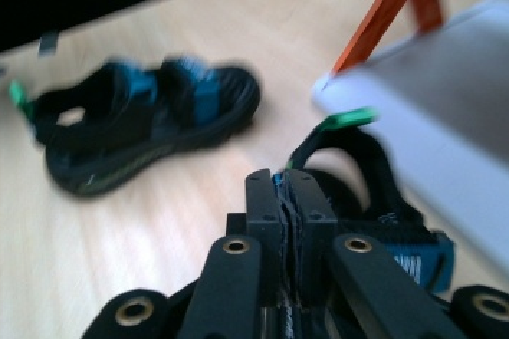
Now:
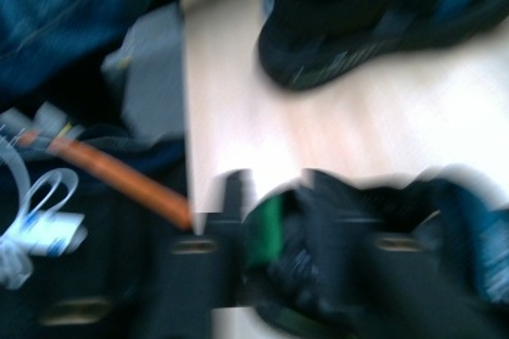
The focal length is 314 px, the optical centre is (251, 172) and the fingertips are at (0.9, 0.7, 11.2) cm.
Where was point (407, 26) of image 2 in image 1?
[176, 134]
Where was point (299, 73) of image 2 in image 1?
[90, 182]
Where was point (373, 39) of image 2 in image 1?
[149, 147]
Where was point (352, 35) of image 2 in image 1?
[130, 145]
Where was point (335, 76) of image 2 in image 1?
[124, 180]
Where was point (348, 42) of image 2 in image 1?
[128, 152]
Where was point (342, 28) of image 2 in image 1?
[113, 142]
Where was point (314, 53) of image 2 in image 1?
[98, 164]
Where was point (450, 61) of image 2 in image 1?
[218, 158]
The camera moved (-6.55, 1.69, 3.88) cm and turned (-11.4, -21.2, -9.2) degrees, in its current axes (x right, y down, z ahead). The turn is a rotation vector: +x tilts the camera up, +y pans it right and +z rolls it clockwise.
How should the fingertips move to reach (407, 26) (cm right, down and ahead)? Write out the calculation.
Same point in image 1: (176, 134)
Lens distortion: small
With the camera's turn undone = (176, 134) rotated by (11.4, 21.2, 9.2) degrees = (305, 66)
Parallax in x = 305 - 407 = -102 px
Pixels from centre = 305 - 251 = 54 px
Depth = (focal length × move right - pixels from centre × move ahead) / parallax = (314 × (-6.55) - 54 × 3.88) / (-102) = (-2056.7 - 209.52) / (-102) = -2266.22 / (-102) = 22.2 cm
Right of the camera ≈ 11.1 cm
Down from the camera ≈ -10.5 cm
From the fingertips = (right, down, depth) - fingertips = (11.1, -10.5, 22.2) - (0.9, 0.7, 11.2) = (10.2, -11.2, 11.0) cm
Would closing now pinch that exact spot? no
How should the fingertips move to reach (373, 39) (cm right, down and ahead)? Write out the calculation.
Same point in image 1: (149, 147)
Lens distortion: small
With the camera's turn undone = (149, 147) rotated by (11.4, 21.2, 9.2) degrees = (277, 78)
Parallax in x = 277 - 373 = -96 px
Pixels from centre = 277 - 251 = 26 px
Depth = (focal length × move right - pixels from centre × move ahead) / parallax = (314 × (-6.55) - 26 × 3.88) / (-96) = (-2056.7 - 100.88) / (-96) = -2157.58 / (-96) = 22.5 cm
Right of the camera = (x - centre x) × depth / focal length = (373 - 251) × 22.5 / 314 = 8.7 cm
Down from the camera = (y - centre y) × depth / focal length = (39 - 172) × 22.5 / 314 = -9.5 cm
From the fingertips = (right, down, depth) - fingertips = (8.7, -9.5, 22.5) - (0.9, 0.7, 11.2) = (7.8, -10.2, 11.3) cm
Would closing now pinch that exact spot? no
